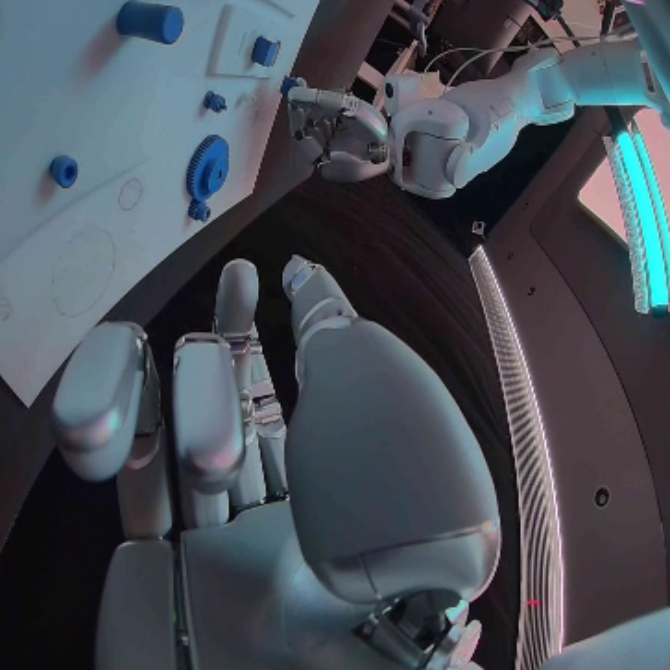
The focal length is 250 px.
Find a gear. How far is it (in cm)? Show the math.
Location: (209, 161)
Endpoints: (188, 215), (222, 137)
Span in pixels = sqrt((222 - 188)^2 + (215 - 137)^2) = 85 px
True span ≈ 7.9 cm
Distance = focal length * true span / span in pixels = 250 * 7.9 / 85 = 23.2 cm
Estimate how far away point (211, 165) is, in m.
0.22
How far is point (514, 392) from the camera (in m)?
1.25
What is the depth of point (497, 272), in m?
1.97
